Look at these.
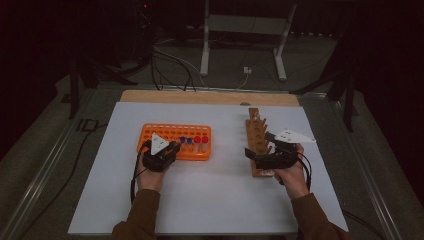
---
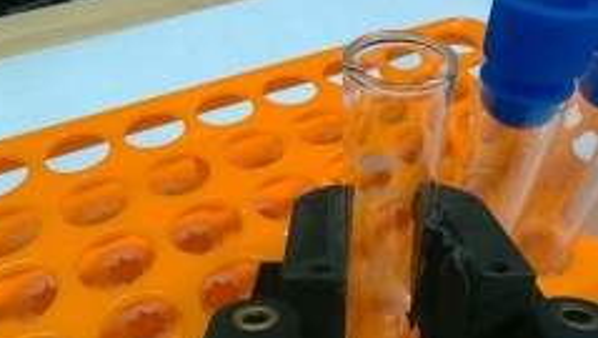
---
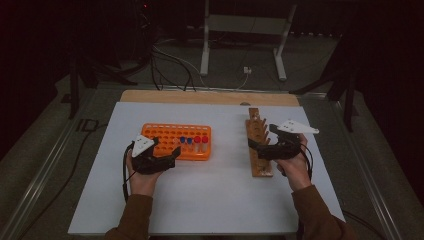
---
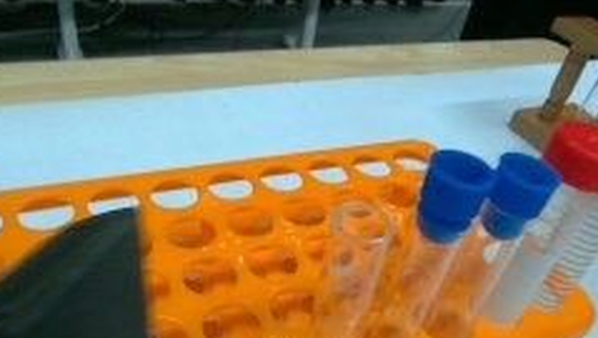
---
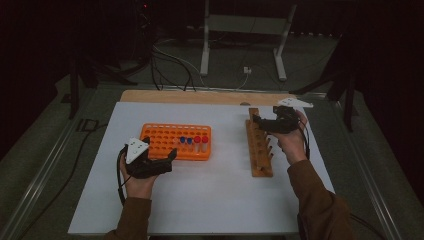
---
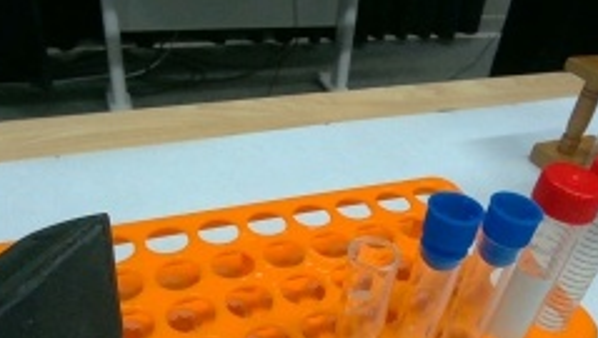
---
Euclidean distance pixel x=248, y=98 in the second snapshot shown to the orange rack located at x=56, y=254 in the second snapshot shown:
8 centimeters.
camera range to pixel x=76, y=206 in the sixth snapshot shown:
33 centimeters.
